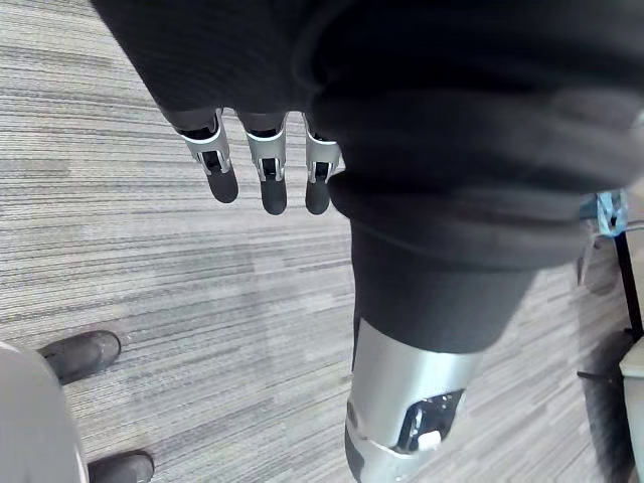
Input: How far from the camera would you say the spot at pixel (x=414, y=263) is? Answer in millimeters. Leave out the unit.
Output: 62
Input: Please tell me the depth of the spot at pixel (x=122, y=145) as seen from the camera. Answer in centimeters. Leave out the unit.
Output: 53.6
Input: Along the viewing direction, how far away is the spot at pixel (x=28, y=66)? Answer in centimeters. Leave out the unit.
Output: 47.9
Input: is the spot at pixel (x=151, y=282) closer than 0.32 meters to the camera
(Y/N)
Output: N
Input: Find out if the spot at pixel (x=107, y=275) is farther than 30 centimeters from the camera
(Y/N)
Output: Y
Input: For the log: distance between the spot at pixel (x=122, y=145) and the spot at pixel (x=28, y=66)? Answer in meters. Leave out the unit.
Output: 0.172
